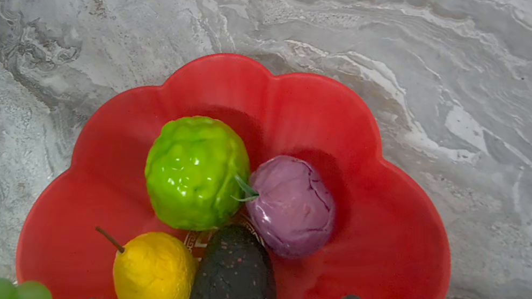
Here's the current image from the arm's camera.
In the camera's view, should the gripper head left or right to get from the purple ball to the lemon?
Left.

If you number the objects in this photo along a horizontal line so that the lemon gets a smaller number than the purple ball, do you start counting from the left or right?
Left.

